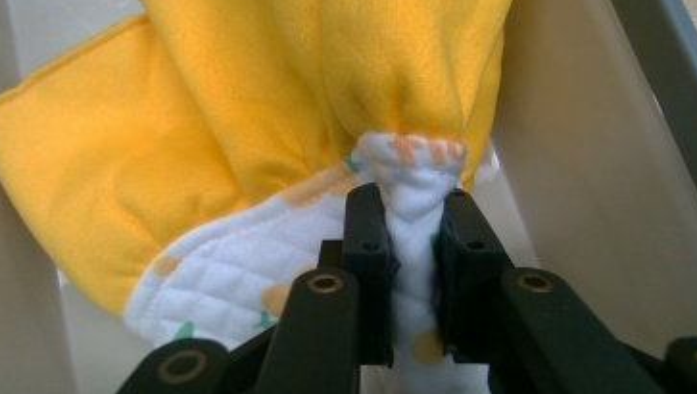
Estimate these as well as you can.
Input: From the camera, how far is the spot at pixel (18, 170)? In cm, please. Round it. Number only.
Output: 13
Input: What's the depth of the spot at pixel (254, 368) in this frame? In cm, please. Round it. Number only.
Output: 7
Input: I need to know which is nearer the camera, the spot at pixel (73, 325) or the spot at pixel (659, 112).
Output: spot at pixel (659, 112)
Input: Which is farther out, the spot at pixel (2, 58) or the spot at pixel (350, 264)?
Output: spot at pixel (2, 58)
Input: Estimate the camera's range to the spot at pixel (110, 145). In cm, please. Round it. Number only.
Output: 13
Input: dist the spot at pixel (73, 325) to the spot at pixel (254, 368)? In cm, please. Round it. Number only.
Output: 12
